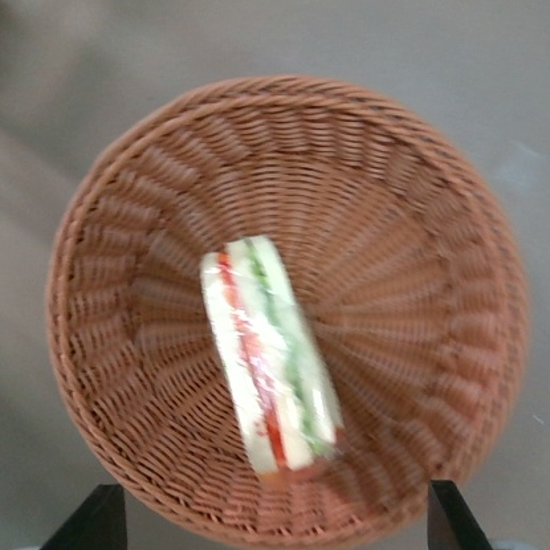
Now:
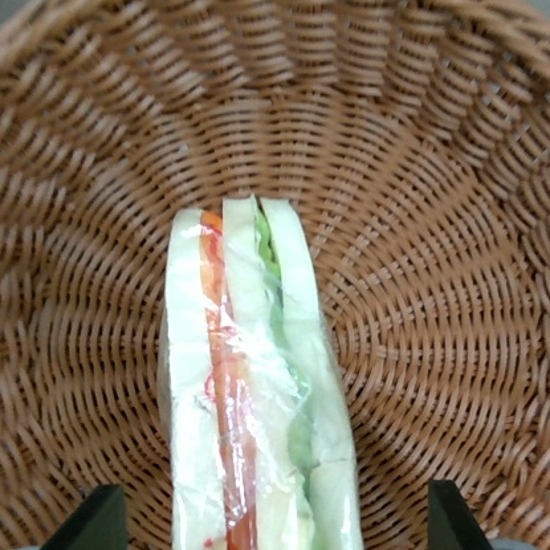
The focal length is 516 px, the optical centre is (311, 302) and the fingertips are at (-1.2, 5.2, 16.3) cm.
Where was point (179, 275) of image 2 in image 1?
[211, 297]
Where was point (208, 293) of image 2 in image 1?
[230, 304]
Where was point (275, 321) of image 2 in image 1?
[269, 311]
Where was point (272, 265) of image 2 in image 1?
[263, 278]
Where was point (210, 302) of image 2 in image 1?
[232, 309]
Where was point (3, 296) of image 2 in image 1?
[116, 328]
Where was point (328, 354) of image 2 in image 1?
[302, 324]
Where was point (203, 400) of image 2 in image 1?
[240, 361]
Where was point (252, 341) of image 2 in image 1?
[258, 325]
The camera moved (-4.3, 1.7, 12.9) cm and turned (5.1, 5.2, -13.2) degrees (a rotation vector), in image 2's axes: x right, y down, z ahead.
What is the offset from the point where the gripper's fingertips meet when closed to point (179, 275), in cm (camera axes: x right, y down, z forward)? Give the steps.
In image 1: (211, 297)
Lens distortion: small
Corrected for the turn = (211, 297) rotated by (-5.1, -5.2, 13.2) degrees = (160, 314)
Parallax in y = 314 - 275 = 39 px
Pixels from centre = 314 - 302 = 12 px
Depth = (focal length * move down - pixels from centre * move ahead) / parallax = (516 * 1.7 - 12 * 12.9) / 39 = (877.2 - 154.8) / 39 = 722.4 / 39 = 18.5 cm
Right of the camera = (x - centre x) * depth / focal length = (179 - 311) * 18.5 / 516 = -4.7 cm
Down from the camera = (y - centre y) * depth / focal length = (275 - 302) * 18.5 / 516 = -1.0 cm
From the fingertips = (right, down, depth) - fingertips = (-4.7, -1.0, 18.5) - (-1.2, 5.2, 16.3) = (-3.5, -6.2, 2.2) cm
Between the fingers? no
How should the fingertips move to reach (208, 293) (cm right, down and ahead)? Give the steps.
In image 1: (230, 304)
Lens distortion: small
Corrected for the turn = (230, 304) rotated by (-5.1, -5.2, 13.2) degrees = (178, 326)
Parallax in y = 326 - 293 = 33 px
Pixels from centre = 326 - 302 = 24 px
Depth = (focal length * move down - pixels from centre * move ahead) / parallax = (516 * 1.7 - 24 * 12.9) / 33 = (877.2 - 309.6) / 33 = 567.6 / 33 = 17.2 cm
Right of the camera = (x - centre x) * depth / focal length = (208 - 311) * 17.2 / 516 = -3.4 cm
Down from the camera = (y - centre y) * depth / focal length = (293 - 302) * 17.2 / 516 = -0.3 cm
From the fingertips = (right, down, depth) - fingertips = (-3.4, -0.3, 17.2) - (-1.2, 5.2, 16.3) = (-2.2, -5.5, 0.9) cm
Between the fingers? no
